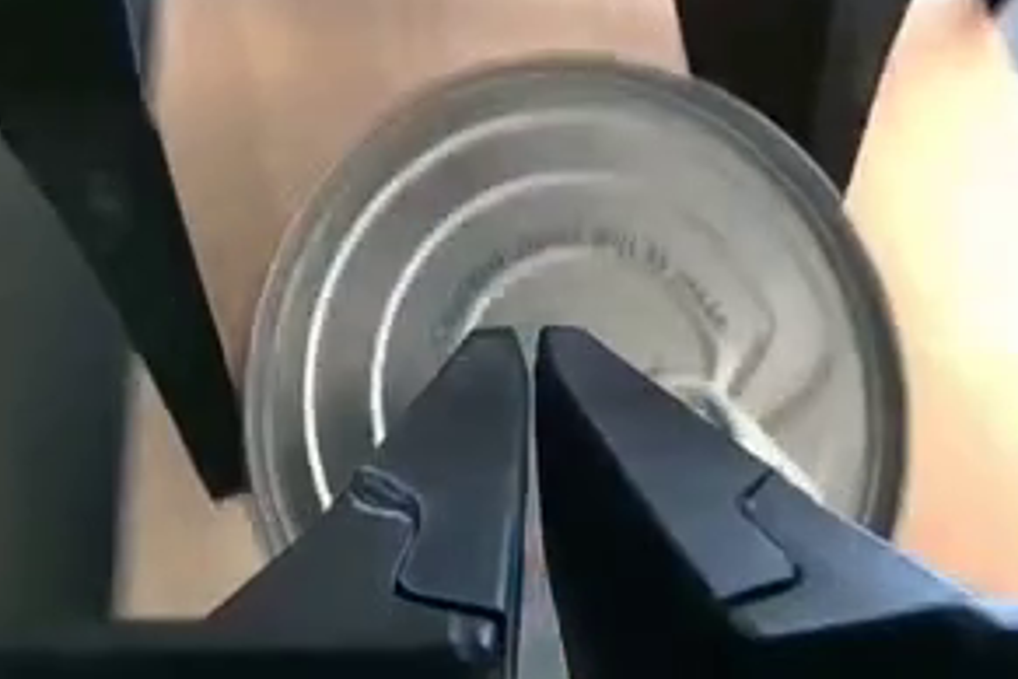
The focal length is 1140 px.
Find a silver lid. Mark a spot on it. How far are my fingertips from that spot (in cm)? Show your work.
Where the fingertips would meet: at (555, 394), depth: about 10.9 cm
Silver lid: at (575, 194), depth: about 14.6 cm
Forward = object depth - fingertip depth = 14.6 - 10.9 = 3.7 cm
Right of the fingertips: about 0.6 cm
Down from the fingertips: about -1.9 cm
Distance = sqrt(forward^2 + right^2 + down^2) = sqrt(3.7^2 + 0.6^2 + (-1.9)^2) = 4.2 cm
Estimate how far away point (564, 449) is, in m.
0.088
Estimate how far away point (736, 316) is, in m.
0.146
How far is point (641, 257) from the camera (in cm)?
14.6
